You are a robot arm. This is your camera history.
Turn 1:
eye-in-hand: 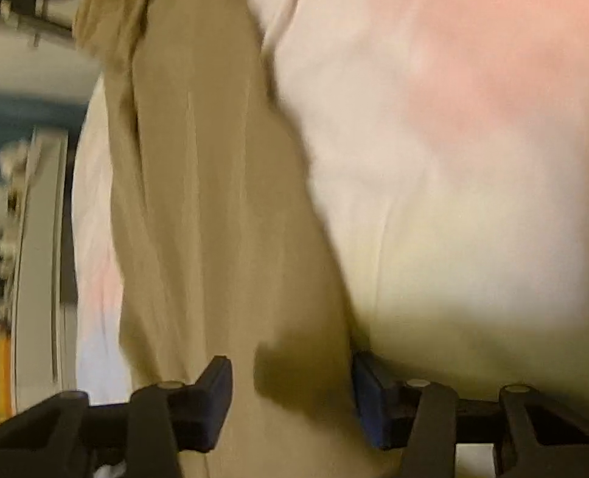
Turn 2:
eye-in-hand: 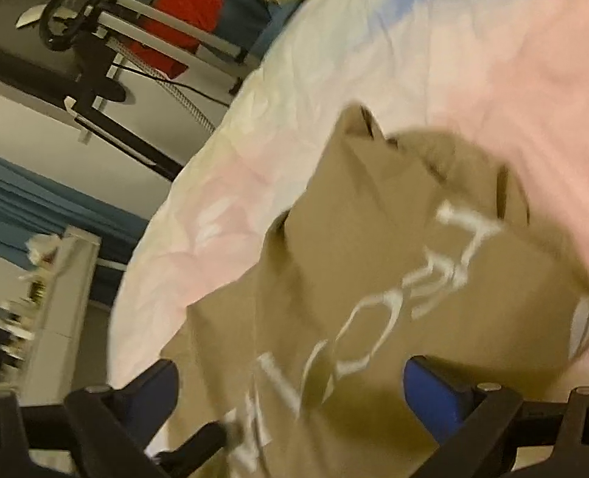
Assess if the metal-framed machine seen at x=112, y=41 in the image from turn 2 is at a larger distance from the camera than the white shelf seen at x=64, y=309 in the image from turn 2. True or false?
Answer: False.
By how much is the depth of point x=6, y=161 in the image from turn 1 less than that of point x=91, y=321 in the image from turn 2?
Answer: 12.2 inches.
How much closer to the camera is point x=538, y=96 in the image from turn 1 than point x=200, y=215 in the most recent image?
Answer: 17.0 inches.
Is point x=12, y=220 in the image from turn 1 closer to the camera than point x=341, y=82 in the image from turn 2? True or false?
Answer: False.
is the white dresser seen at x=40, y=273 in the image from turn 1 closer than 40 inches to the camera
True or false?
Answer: False.
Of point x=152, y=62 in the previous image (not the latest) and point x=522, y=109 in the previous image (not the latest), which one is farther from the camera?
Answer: Point x=152, y=62 in the previous image (not the latest).
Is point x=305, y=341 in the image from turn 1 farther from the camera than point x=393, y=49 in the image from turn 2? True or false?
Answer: False.
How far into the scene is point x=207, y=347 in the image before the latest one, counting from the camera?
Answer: 8.3 inches.
